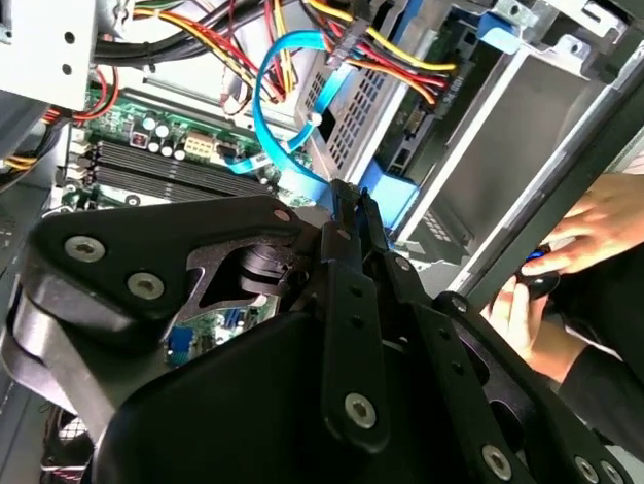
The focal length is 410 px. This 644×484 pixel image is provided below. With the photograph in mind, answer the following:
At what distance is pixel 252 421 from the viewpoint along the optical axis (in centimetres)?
6.3

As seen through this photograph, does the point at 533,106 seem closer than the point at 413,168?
No

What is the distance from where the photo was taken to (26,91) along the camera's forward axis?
0.427 feet

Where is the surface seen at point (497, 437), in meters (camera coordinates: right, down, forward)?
(0.031, 0.035, 0.073)

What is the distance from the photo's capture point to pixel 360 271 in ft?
0.377

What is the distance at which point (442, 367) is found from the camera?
8.4 cm

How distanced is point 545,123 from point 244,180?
21.1 centimetres

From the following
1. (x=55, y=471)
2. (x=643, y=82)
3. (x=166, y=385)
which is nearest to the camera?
(x=166, y=385)

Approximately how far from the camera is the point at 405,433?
0.073 m

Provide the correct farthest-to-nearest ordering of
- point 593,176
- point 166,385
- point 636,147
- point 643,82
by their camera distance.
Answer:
point 636,147
point 593,176
point 643,82
point 166,385

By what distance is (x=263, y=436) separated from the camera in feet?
0.203

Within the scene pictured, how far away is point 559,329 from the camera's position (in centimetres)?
70.5

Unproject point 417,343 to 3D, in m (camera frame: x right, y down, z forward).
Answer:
(0.022, 0.023, 0.092)

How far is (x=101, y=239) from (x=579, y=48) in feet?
0.630

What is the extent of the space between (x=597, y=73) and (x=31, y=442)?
1.384ft

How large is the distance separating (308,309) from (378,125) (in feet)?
0.377

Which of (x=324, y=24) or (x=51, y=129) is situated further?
(x=51, y=129)

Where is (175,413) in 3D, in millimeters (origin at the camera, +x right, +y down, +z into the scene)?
(-21, 25, 58)

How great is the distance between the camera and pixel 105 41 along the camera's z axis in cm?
20.7

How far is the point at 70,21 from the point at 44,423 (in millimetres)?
317

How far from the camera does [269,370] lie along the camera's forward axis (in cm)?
7.3

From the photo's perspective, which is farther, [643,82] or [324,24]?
[643,82]

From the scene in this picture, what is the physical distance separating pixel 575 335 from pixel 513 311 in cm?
34.8
